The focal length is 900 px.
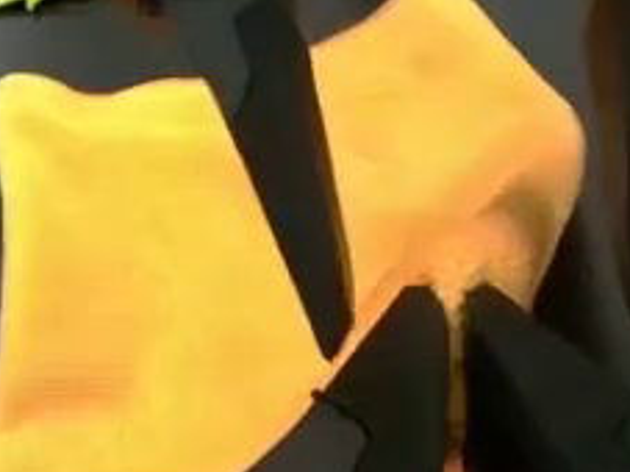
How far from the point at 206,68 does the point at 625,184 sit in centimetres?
6.2

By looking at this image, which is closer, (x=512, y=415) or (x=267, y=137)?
(x=512, y=415)

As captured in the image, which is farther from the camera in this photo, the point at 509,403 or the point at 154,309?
the point at 154,309

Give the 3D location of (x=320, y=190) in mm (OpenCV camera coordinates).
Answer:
(1, -7, 128)

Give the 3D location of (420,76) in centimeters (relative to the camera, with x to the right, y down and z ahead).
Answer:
(3.5, -5.2, 28.8)

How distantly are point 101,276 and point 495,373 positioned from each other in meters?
0.211

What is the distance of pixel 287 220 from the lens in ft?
0.421

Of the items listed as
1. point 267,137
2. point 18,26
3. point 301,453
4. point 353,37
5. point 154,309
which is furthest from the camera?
point 18,26

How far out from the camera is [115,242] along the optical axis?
0.283 meters

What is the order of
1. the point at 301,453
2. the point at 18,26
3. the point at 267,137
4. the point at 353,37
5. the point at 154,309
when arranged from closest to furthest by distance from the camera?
the point at 301,453, the point at 267,137, the point at 154,309, the point at 353,37, the point at 18,26

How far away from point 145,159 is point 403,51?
94mm

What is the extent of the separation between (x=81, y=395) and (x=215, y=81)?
14.9 centimetres

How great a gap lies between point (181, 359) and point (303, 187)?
5.35 inches

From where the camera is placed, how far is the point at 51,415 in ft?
0.822

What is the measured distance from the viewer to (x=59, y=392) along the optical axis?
25.4 cm

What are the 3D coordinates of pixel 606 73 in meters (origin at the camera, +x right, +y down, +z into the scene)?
(0.043, -0.024, 0.128)

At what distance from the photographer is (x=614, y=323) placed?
239 mm

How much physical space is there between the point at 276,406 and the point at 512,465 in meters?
0.161

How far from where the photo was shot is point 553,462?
66 millimetres

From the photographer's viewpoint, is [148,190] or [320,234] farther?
[148,190]

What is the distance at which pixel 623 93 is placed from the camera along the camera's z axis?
0.399ft

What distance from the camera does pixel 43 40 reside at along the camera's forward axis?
426mm

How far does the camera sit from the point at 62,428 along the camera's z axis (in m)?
0.247
